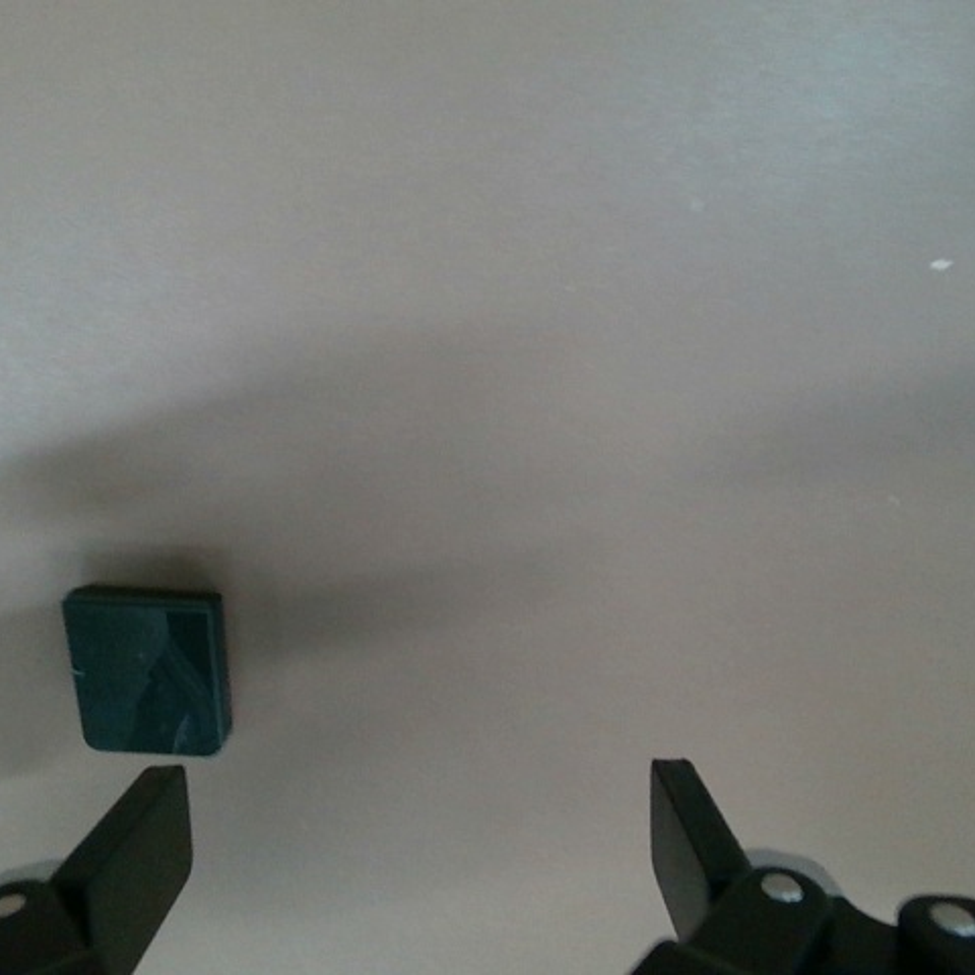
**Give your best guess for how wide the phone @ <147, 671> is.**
~7.5 cm

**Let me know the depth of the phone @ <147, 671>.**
~37.4 cm

